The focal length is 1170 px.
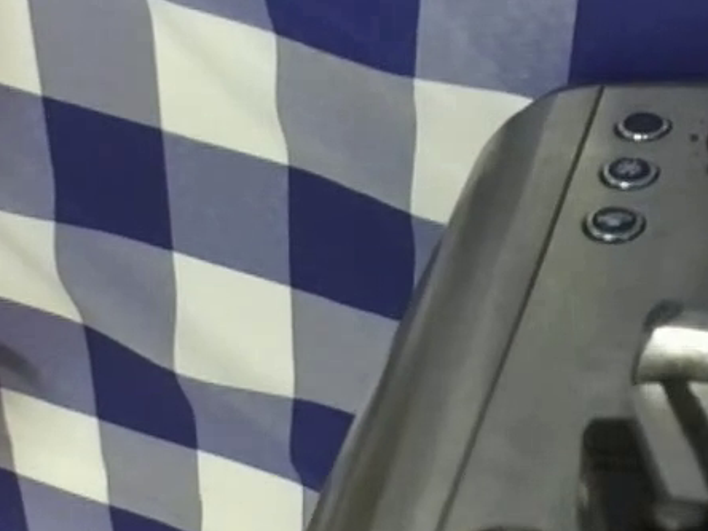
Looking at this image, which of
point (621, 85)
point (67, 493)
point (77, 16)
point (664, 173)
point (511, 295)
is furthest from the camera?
point (67, 493)

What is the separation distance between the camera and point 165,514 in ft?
1.496

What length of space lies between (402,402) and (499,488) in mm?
35

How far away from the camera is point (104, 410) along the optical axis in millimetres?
438

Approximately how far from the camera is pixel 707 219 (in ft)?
0.756

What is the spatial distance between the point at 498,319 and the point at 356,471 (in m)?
0.039

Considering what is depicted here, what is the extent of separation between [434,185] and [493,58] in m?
0.044

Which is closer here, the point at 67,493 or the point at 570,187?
the point at 570,187

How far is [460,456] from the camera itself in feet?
0.630

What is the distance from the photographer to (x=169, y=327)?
0.403m

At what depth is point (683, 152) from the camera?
9.83 inches

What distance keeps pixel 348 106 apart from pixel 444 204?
0.039 meters

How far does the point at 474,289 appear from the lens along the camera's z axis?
231mm

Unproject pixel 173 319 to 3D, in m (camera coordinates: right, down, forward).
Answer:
(-0.060, 0.019, 0.401)

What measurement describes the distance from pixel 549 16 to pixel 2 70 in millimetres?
174

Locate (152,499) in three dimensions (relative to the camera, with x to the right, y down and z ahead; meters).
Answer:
(-0.077, 0.091, 0.454)

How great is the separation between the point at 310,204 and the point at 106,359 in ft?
0.372

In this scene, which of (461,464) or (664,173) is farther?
(664,173)

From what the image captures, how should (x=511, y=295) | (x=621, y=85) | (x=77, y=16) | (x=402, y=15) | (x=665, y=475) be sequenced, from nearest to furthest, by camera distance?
1. (x=665, y=475)
2. (x=511, y=295)
3. (x=621, y=85)
4. (x=402, y=15)
5. (x=77, y=16)

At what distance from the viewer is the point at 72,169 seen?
1.255ft

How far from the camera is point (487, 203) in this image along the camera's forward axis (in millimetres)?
259

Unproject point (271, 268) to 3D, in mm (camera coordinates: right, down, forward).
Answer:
(-25, 1, 374)

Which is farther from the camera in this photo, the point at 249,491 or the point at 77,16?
the point at 249,491
